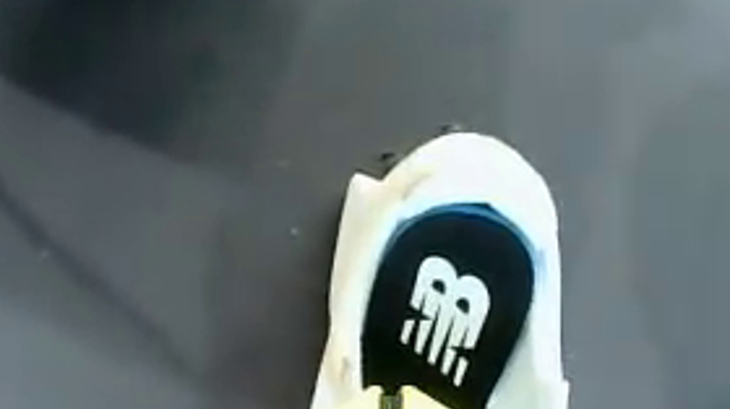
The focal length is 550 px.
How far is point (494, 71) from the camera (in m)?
0.292
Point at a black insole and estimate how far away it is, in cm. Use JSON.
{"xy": [449, 303], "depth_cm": 19.9}
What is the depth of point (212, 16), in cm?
28.6
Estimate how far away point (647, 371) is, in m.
0.278
